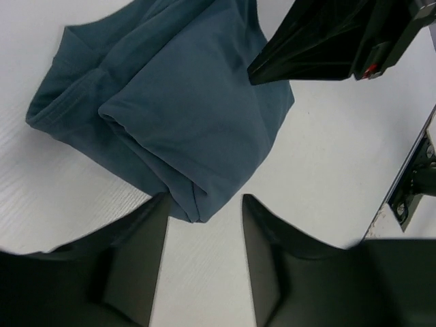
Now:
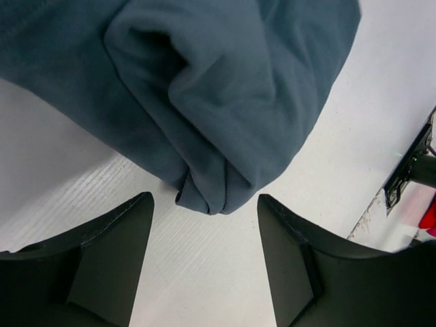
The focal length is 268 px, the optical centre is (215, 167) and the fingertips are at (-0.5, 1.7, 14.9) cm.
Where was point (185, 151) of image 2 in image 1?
[161, 174]
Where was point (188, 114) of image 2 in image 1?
[154, 152]
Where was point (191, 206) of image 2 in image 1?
[177, 216]
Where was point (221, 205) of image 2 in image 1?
[196, 213]
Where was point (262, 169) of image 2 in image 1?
[214, 181]
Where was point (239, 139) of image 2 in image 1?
[194, 163]
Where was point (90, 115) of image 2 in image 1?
[100, 154]
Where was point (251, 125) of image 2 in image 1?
[204, 153]
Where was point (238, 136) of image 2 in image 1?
[193, 161]
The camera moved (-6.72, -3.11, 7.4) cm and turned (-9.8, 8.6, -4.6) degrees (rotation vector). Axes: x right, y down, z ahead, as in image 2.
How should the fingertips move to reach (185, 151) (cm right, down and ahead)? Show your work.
Match in image 1: (161, 174)
Lens distortion: small
Corrected for the turn = (161, 174) rotated by (9.8, -8.6, 4.6) degrees = (118, 121)
Parallax in x = 118 − 185 = -67 px
Pixels from centre = 118 − 215 = -97 px
Depth = (focal length × move right − pixels from centre × move ahead) / parallax = (268 × (-6.72) − (-97) × 7.4) / (-67) = (-1800.96 − (-717.8)) / (-67) = -1083.16 / (-67) = 16.2 cm
Right of the camera = (x − centre x) × depth / focal length = (185 − 215) × 16.2 / 268 = -1.8 cm
Down from the camera = (y − centre y) × depth / focal length = (151 − 167) × 16.2 / 268 = -1.0 cm
Offset = (right, down, depth) − fingertips = (-1.8, -1.0, 16.2) − (-0.5, 1.7, 14.9) = (-1.3, -2.7, 1.3) cm
Is that point where the fingertips would close? no
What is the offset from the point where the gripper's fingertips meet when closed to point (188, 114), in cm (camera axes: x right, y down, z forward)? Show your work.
Match in image 1: (154, 152)
Lens distortion: small
Corrected for the turn = (154, 152) rotated by (9.8, -8.6, 4.6) degrees = (111, 96)
Parallax in x = 111 − 188 = -77 px
Pixels from centre = 111 − 215 = -104 px
Depth = (focal length × move right − pixels from centre × move ahead) / parallax = (268 × (-6.72) − (-104) × 7.4) / (-77) = (-1800.96 − (-769.6)) / (-77) = -1031.36 / (-77) = 13.4 cm
Right of the camera = (x − centre x) × depth / focal length = (188 − 215) × 13.4 / 268 = -1.4 cm
Down from the camera = (y − centre y) × depth / focal length = (114 − 167) × 13.4 / 268 = -2.7 cm
Offset = (right, down, depth) − fingertips = (-1.4, -2.7, 13.4) − (-0.5, 1.7, 14.9) = (-0.9, -4.4, -1.5) cm
Is that point where the fingertips would close? no
